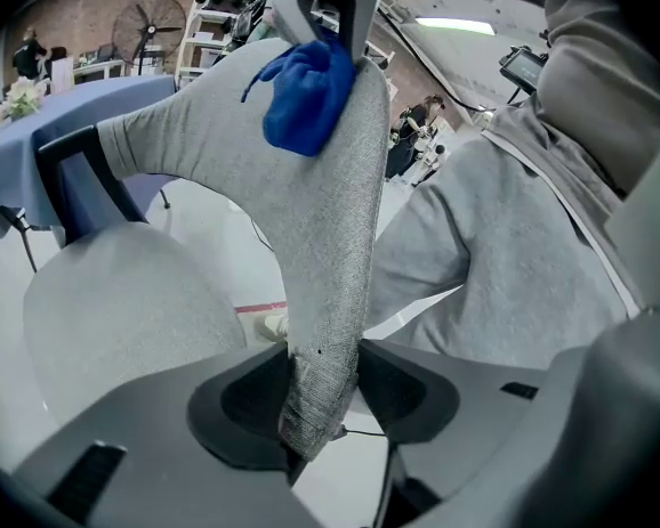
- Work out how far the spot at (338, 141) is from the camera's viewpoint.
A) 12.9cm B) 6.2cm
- A) 12.9cm
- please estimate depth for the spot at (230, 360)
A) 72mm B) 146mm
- A) 72mm
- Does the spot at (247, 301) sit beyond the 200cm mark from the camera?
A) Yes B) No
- B) No
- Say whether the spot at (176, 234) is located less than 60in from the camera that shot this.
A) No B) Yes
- B) Yes
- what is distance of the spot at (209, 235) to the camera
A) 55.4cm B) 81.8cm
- B) 81.8cm
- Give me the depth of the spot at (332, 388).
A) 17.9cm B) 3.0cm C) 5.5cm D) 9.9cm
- D) 9.9cm
